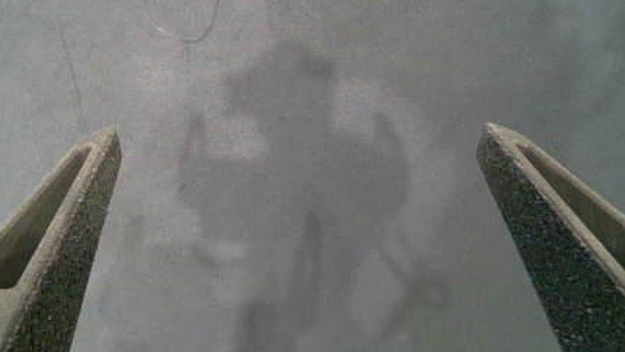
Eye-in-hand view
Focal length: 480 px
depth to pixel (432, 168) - 27.3 cm
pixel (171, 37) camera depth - 25.1 cm
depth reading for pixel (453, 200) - 27.8 cm
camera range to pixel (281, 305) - 29.0 cm
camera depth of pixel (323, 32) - 25.4 cm
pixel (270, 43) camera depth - 25.4 cm
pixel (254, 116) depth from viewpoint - 26.3 cm
